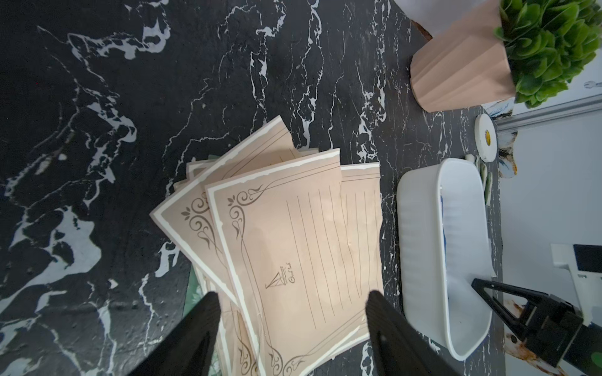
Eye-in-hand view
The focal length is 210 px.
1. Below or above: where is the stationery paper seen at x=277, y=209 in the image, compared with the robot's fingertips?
Above
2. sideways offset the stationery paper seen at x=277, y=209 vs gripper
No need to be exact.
Left by 15 millimeters
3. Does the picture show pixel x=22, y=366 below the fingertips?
Yes
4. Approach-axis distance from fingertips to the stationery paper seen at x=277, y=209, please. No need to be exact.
86 millimeters
